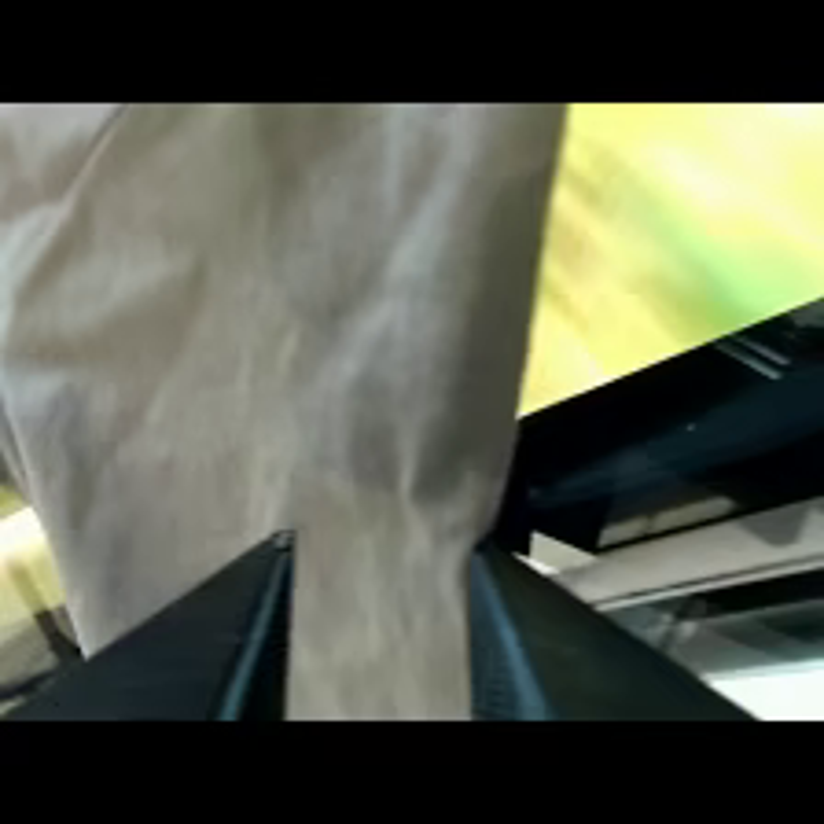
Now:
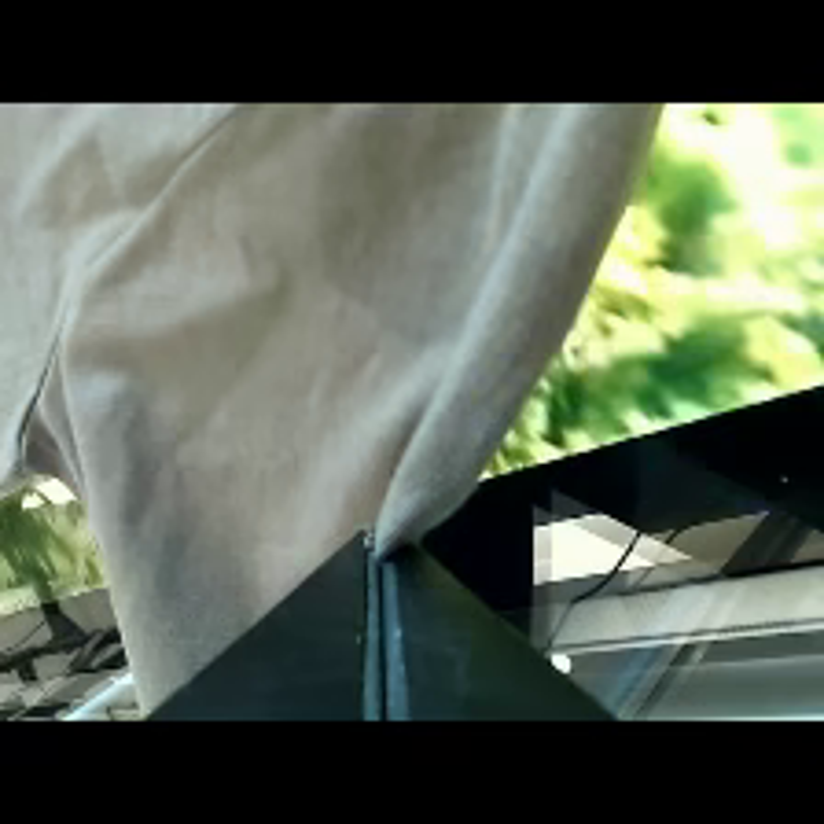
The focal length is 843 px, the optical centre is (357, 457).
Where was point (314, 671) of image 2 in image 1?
on the gripper
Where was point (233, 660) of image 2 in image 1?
on the gripper
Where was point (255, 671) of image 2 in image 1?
on the gripper
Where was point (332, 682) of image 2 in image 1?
on the gripper
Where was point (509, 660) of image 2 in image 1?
on the gripper
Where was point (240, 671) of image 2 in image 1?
on the gripper
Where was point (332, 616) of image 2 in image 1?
on the gripper
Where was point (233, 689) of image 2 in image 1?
on the gripper
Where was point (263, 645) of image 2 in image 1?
on the gripper
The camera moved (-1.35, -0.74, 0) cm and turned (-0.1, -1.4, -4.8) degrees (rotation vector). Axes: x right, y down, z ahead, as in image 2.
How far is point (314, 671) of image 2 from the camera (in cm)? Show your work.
In image 1: it moves with the camera, so can't triangulate
Depth ≈ 10.7 cm
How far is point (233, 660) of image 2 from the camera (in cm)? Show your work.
In image 1: it moves with the camera, so can't triangulate
Depth ≈ 11.0 cm
